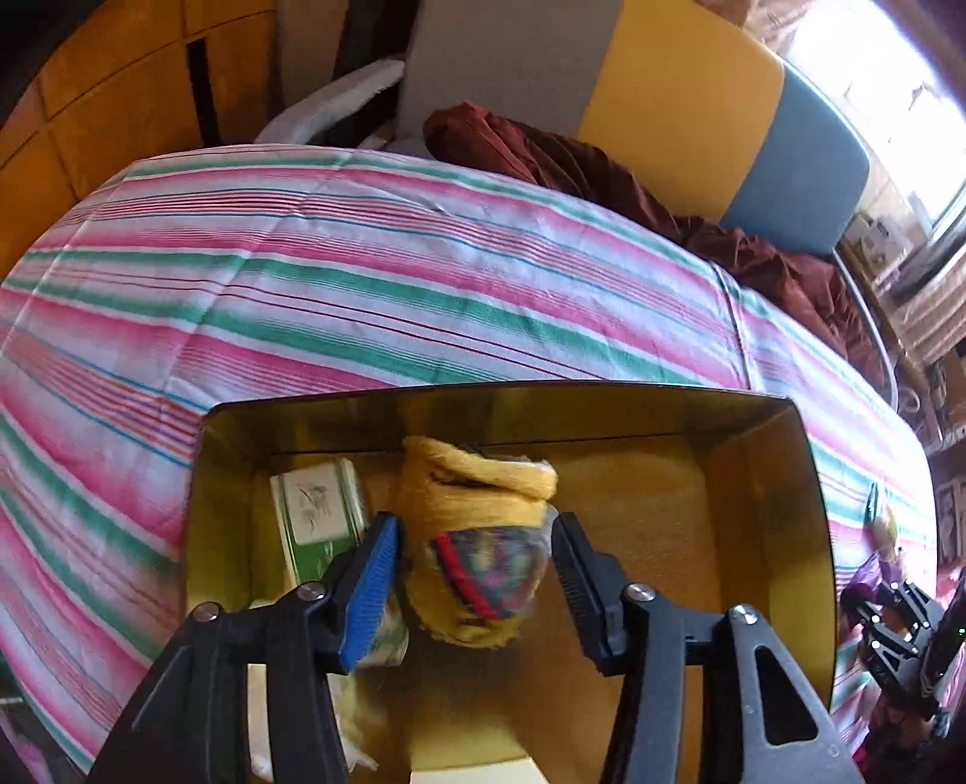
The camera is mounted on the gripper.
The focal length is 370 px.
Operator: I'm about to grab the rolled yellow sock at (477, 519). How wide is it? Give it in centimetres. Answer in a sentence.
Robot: A grasp on the rolled yellow sock at (477, 519) requires a jaw opening of about 4.6 centimetres.
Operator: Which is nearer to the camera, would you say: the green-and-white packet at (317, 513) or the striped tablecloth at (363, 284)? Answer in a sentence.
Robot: For the green-and-white packet at (317, 513) versus the striped tablecloth at (363, 284), closer to the camera is the green-and-white packet.
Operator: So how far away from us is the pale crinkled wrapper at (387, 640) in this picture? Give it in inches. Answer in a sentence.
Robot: From where the picture was taken, the pale crinkled wrapper at (387, 640) is about 4.0 inches away.
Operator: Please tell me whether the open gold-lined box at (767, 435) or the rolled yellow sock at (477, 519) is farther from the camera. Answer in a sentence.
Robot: Between the open gold-lined box at (767, 435) and the rolled yellow sock at (477, 519), the greater distance from the camera belongs to the open gold-lined box.
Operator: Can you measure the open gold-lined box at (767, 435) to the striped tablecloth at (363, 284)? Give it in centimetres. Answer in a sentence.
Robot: The 3D distance between the open gold-lined box at (767, 435) and the striped tablecloth at (363, 284) comes to 24.5 centimetres.
